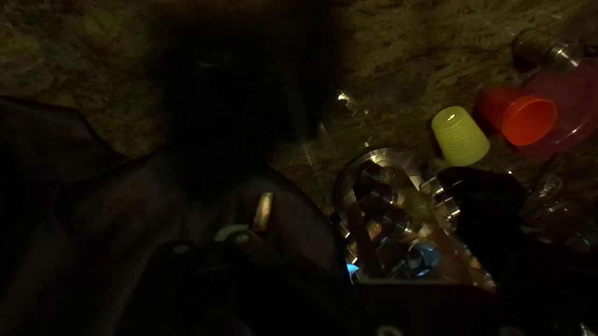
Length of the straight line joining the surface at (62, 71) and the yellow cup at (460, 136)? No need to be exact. Around 61 cm.
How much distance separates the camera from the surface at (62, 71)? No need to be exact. Around 48 cm.
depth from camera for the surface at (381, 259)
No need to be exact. Around 51 cm.
